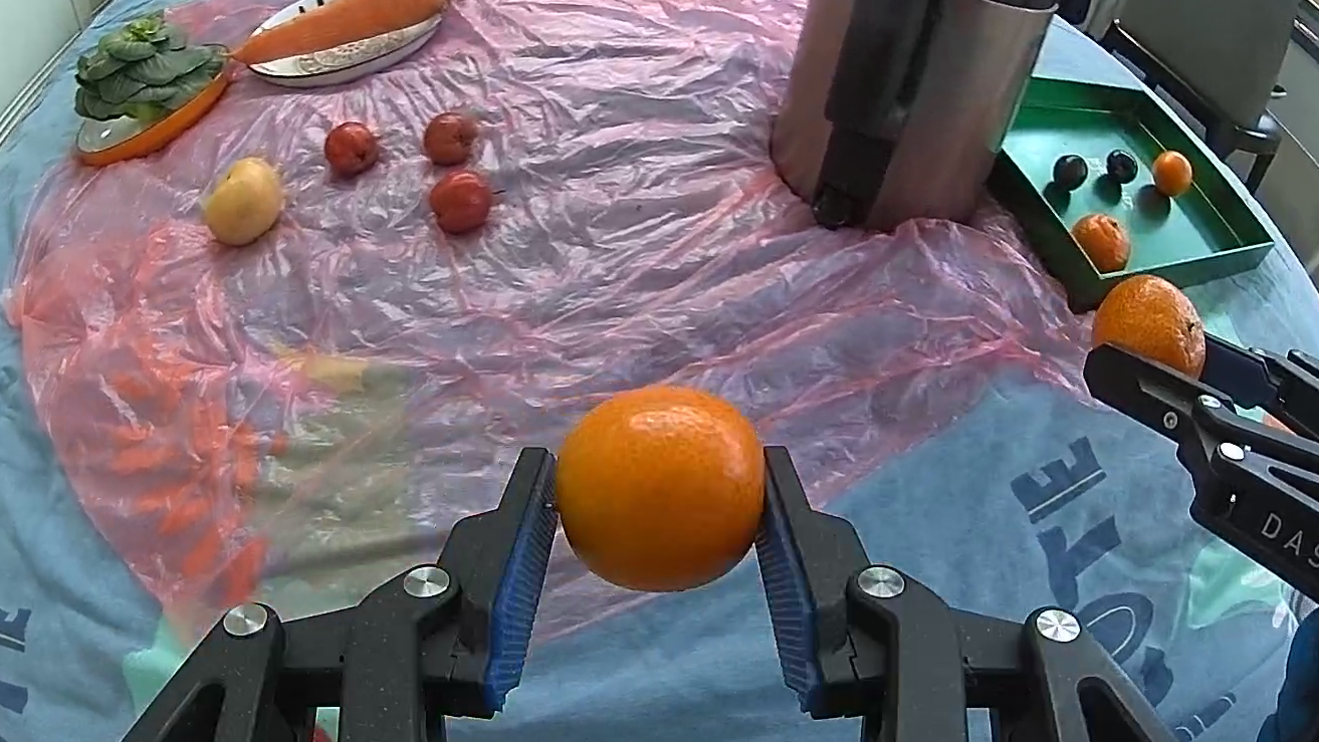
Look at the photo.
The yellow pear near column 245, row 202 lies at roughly 11.6 inches from the camera.
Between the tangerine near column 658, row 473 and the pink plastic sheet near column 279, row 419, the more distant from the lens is the pink plastic sheet.
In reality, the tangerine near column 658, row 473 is 1.4 inches wide.
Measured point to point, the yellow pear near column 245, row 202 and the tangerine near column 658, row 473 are 12.5 inches apart.
